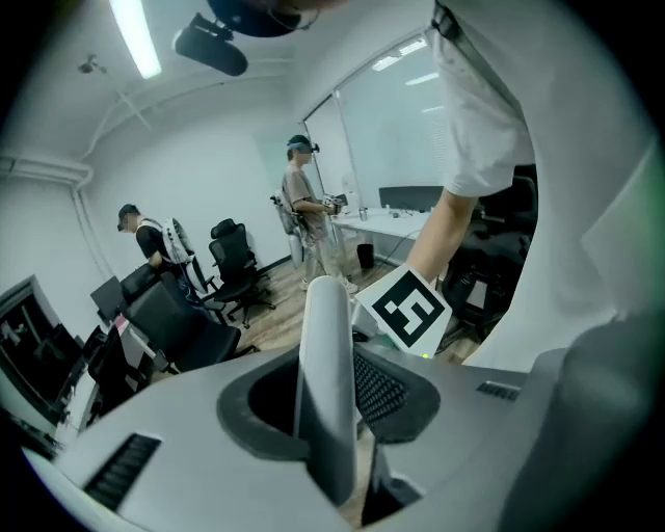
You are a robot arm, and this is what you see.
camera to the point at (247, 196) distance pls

7.7 feet

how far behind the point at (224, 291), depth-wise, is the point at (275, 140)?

2.0 feet

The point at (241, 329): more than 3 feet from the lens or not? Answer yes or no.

Yes

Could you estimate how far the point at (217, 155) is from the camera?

6.2 feet

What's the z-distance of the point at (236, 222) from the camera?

7.8 feet

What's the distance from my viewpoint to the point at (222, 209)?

7.2 feet

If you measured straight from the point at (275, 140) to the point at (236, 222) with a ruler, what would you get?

5.3 feet

